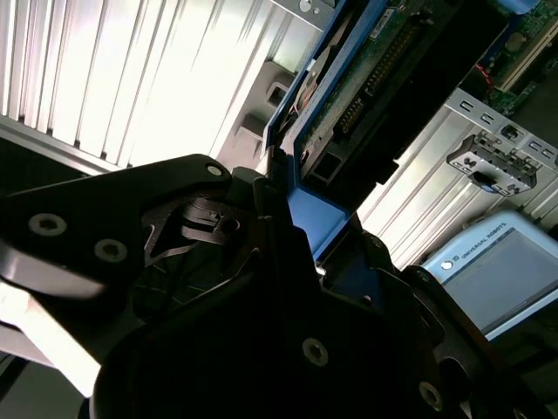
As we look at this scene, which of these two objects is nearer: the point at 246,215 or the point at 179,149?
the point at 246,215

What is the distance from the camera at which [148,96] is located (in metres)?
0.462

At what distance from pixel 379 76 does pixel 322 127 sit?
0.107 ft

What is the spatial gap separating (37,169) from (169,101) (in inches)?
52.39

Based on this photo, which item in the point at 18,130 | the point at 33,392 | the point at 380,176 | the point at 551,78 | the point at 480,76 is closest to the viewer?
the point at 380,176

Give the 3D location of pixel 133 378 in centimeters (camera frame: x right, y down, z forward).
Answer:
(-2.3, 2.7, 5.5)

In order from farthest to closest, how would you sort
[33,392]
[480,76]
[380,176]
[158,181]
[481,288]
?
[33,392] > [481,288] > [480,76] > [380,176] > [158,181]

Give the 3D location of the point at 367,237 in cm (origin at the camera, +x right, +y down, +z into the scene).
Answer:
(3.3, 1.1, 12.8)

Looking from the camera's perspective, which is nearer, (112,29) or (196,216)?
(196,216)

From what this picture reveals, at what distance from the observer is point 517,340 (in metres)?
1.889

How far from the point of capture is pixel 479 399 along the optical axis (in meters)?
0.091

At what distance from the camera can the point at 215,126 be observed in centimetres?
48.0

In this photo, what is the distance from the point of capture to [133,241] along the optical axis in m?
0.073

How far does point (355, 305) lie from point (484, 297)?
2.002 feet

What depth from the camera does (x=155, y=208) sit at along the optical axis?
8.8 cm

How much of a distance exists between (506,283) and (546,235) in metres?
0.102

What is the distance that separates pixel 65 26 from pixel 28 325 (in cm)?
47.9

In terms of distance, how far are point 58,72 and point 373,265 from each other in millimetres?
505

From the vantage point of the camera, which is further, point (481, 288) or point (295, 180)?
point (481, 288)

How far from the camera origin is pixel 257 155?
0.489m

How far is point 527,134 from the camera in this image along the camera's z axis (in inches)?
11.41

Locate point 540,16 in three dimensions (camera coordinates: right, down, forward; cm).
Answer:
(28.8, -21.0, 37.5)

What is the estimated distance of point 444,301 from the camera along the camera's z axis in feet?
0.372
